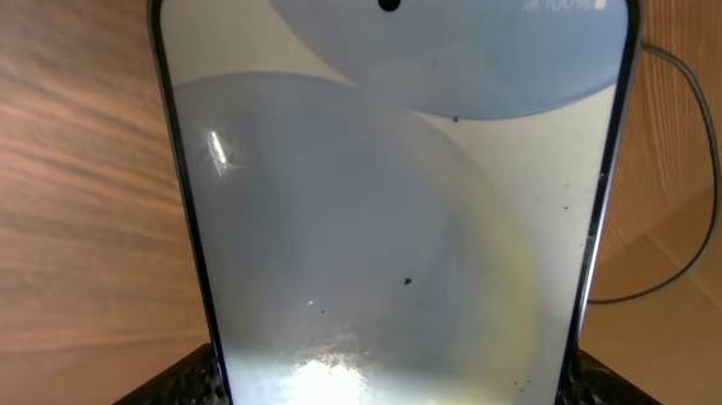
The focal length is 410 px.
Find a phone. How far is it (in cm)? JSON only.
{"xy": [394, 120], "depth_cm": 6.9}
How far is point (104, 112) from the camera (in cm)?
16.5
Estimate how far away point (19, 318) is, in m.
0.226
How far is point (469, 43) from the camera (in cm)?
6.4
